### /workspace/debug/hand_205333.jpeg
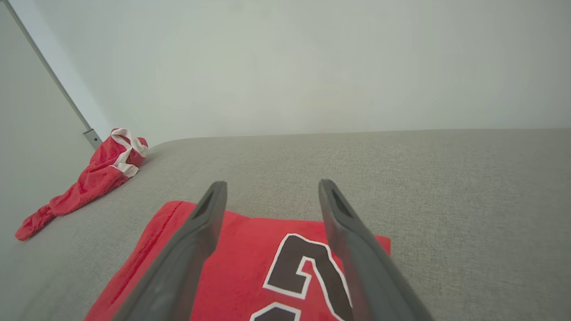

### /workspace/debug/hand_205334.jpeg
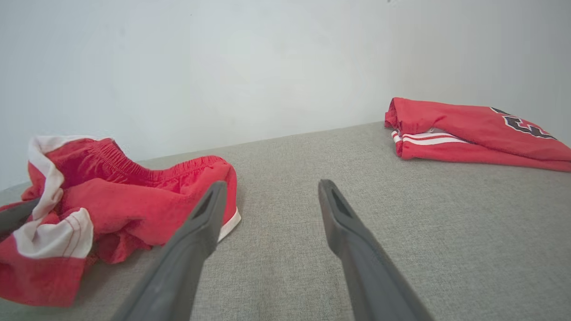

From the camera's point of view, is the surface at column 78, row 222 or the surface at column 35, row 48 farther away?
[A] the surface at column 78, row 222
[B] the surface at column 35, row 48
[B] the surface at column 35, row 48
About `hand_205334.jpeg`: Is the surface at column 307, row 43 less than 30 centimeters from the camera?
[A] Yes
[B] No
[B] No
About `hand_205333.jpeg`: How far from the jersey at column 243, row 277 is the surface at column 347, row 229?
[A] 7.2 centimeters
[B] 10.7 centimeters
[B] 10.7 centimeters
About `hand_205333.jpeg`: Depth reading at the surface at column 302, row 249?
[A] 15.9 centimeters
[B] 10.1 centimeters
[A] 15.9 centimeters
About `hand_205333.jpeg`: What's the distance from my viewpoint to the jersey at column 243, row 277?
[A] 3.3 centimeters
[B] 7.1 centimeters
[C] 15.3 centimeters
[C] 15.3 centimeters
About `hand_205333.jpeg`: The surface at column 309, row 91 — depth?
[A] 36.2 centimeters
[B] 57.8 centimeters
[B] 57.8 centimeters
